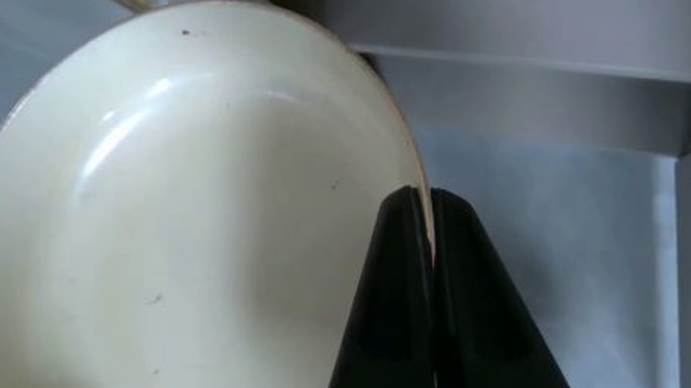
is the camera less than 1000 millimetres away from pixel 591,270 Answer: yes
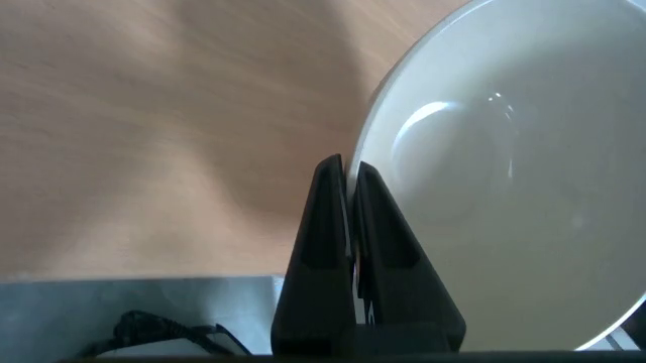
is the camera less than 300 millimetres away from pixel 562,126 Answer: yes
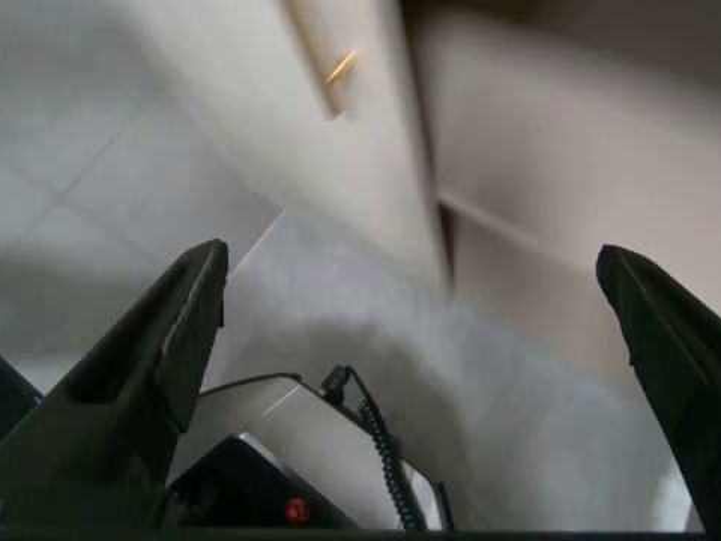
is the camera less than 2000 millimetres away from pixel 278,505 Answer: yes
